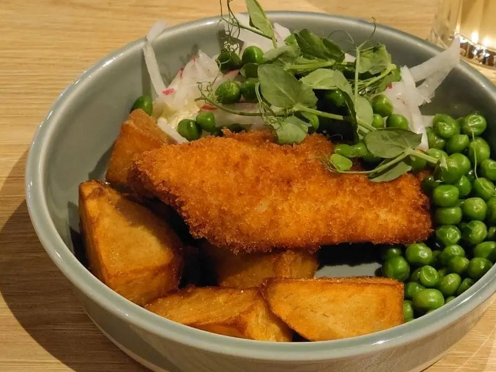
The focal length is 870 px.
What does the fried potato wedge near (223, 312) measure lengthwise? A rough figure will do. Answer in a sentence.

The span of the fried potato wedge near (223, 312) along its longest direction is 5 cm.

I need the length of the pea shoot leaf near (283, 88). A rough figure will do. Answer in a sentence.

At full length, the pea shoot leaf near (283, 88) measures close to 3 cm.

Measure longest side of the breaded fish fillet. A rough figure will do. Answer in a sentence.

The maximum extent of the breaded fish fillet is roughly 12 cm.

